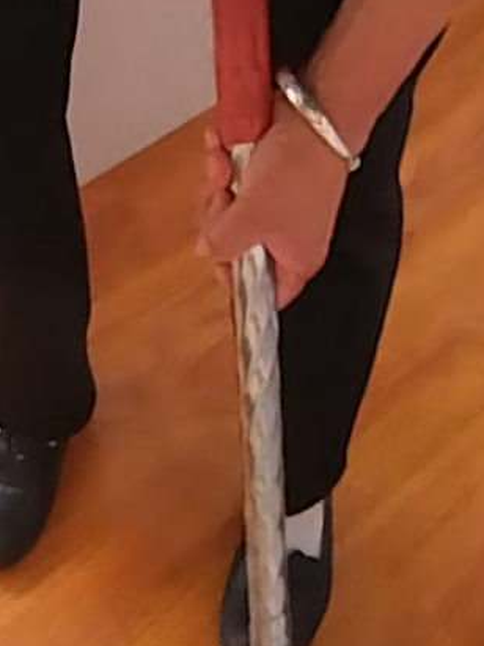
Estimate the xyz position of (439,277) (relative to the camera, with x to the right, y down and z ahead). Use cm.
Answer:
(22.9, -5.0, 106.8)

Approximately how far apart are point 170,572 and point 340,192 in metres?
0.462

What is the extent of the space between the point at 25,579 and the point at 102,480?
0.421ft

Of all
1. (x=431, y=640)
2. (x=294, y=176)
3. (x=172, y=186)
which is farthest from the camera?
(x=172, y=186)

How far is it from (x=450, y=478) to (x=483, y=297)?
0.251m

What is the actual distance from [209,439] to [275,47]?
510mm

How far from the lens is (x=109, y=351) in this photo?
38.87 inches

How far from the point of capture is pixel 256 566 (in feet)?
1.770

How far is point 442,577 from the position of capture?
829mm

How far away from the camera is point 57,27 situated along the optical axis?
558mm

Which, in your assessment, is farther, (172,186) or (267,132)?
(172,186)

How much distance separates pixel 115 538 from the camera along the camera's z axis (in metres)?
0.838

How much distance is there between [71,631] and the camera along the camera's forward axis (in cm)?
77.3

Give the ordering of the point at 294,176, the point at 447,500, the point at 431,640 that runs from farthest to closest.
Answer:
the point at 447,500 > the point at 431,640 > the point at 294,176

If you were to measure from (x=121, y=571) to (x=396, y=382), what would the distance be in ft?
1.193

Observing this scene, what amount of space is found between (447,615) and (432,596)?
0.070ft

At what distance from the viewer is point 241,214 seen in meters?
0.469

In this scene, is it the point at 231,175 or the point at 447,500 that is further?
the point at 447,500

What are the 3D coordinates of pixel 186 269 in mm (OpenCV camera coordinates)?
(-66, -61, 1058)

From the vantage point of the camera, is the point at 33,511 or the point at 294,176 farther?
the point at 33,511

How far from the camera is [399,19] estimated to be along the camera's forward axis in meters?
0.440

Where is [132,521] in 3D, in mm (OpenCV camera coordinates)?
(-107, 194, 850)

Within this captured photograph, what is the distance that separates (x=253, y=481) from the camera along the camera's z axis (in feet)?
1.718
